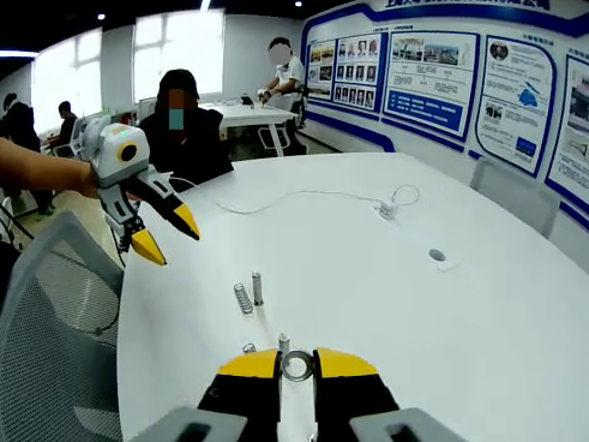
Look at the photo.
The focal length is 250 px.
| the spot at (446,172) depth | 7 feet |
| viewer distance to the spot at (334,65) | 11 feet |
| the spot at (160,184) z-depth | 1 foot |
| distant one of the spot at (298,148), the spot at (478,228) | the spot at (298,148) |
